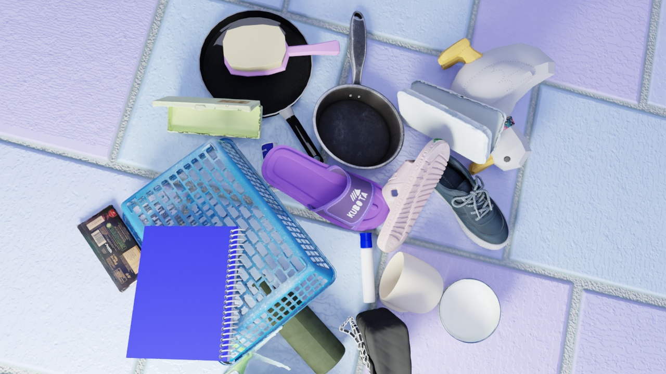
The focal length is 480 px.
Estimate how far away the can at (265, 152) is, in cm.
93.6
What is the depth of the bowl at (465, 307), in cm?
91.2
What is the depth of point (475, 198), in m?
0.89
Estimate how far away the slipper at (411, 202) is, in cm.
89.6
